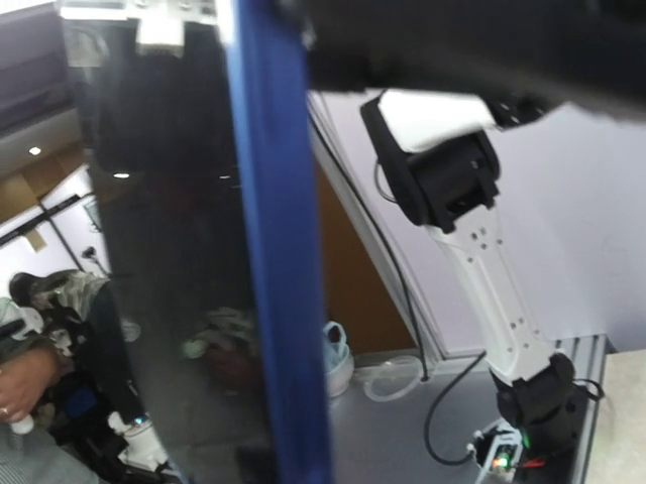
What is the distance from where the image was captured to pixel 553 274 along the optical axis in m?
0.729

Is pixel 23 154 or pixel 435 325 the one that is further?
pixel 23 154

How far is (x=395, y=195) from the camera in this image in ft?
1.542

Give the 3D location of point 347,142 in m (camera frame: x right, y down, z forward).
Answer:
(0.046, -0.155, 0.792)

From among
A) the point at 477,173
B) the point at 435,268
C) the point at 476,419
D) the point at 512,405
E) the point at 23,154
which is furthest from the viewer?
the point at 23,154

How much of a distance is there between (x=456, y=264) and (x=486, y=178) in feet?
0.287

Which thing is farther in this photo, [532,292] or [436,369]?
[436,369]

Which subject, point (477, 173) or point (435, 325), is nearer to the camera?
point (477, 173)

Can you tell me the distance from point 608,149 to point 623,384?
31.0 cm

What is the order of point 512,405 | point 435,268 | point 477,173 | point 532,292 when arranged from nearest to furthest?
point 477,173 < point 512,405 < point 532,292 < point 435,268

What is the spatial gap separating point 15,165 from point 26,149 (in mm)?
132

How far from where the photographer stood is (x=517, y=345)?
496 millimetres

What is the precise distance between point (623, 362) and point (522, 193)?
0.280 m

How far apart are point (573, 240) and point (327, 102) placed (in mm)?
418

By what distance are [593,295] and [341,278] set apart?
115.5 centimetres

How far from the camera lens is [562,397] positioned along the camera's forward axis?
516 mm

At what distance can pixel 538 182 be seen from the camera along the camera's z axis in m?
0.677

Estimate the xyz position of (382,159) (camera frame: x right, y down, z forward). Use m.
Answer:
(0.057, -0.073, 0.451)

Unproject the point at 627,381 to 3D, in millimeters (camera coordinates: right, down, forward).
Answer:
(412, 186, 612)

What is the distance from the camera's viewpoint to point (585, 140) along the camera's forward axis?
613mm

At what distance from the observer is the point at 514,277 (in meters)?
0.487

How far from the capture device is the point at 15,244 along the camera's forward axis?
126.31 inches

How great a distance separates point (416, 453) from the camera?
705 mm
